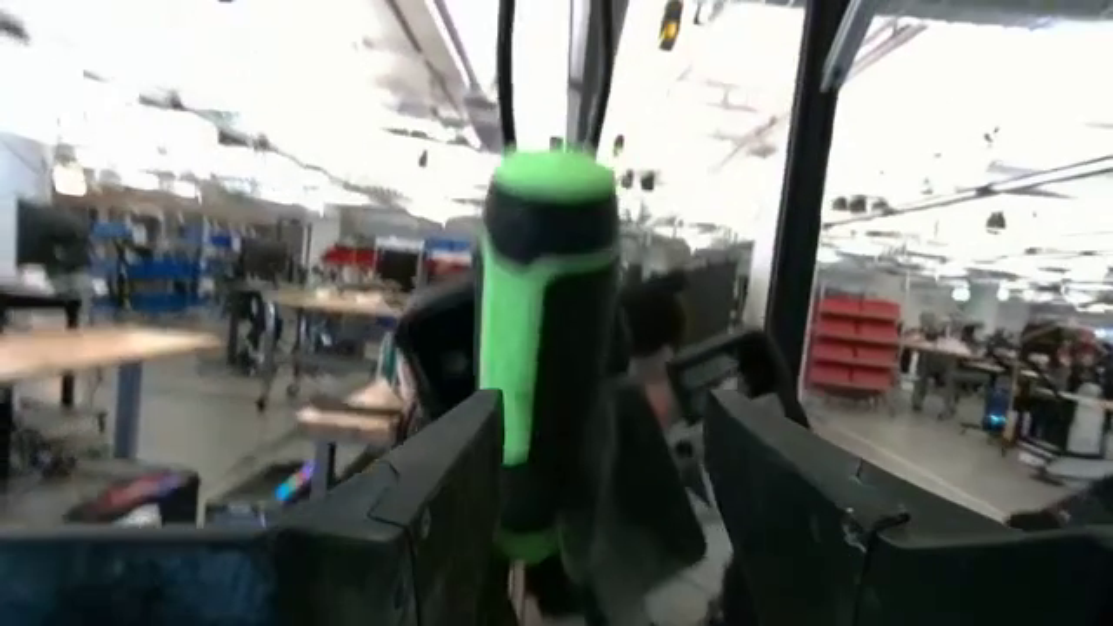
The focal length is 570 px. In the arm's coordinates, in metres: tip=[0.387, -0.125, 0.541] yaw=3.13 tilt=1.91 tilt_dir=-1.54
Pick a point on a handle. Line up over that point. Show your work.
Handle: pixel (543, 348)
Spot straight below the gripper: (612, 415)
Error right in the image ≈ -0.015 m
Error up in the image ≈ 0.007 m
Image right, in the arm's axes = (cos(yaw), sin(yaw)) = (cos(3.13), sin(3.13)) = (-1.000, 0.012)
Image up, in the arm's axes = (-sin(yaw), cos(yaw)) = (-0.012, -1.000)
Move = error right · image right + error up · image up = -0.015 · (-1.000, 0.012) + 0.007 · (-0.012, -1.000) = (0.015, -0.007) m
New position = tip + move = (0.387, -0.125) + (0.015, -0.007) = (0.402, -0.132) m
Distance to move = √(0.015² + (-0.007)²) = 0.017 m
Already lined up (within 0.02 m)? 0.017 < 0.02, so yes
